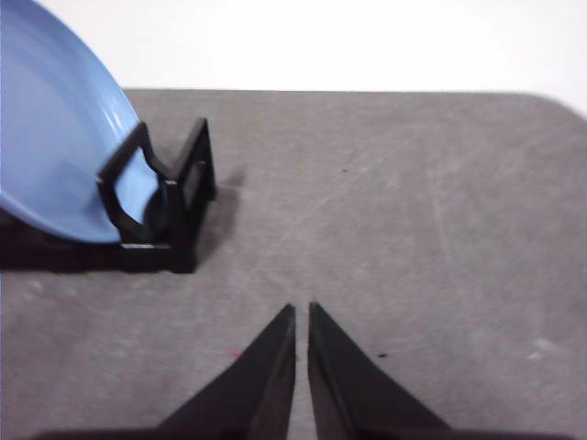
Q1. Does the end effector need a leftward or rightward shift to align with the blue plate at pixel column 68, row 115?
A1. Left.

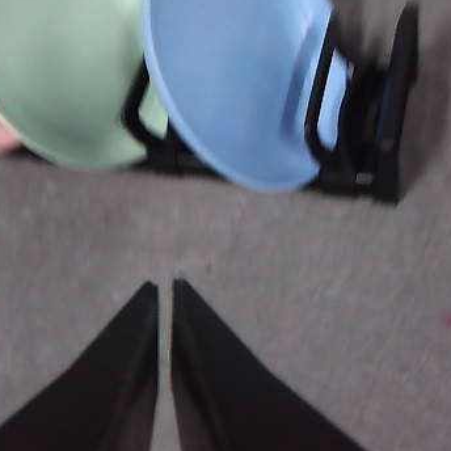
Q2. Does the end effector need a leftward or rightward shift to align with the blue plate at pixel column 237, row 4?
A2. Right.

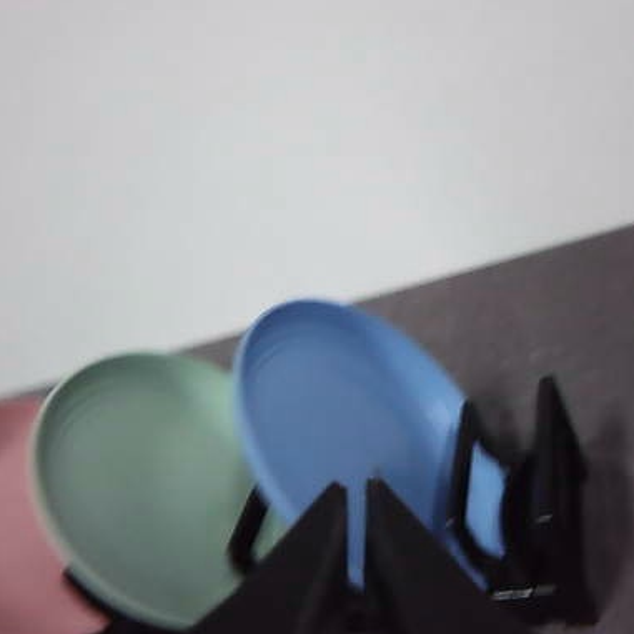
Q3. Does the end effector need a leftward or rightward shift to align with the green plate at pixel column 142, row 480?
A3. Left.

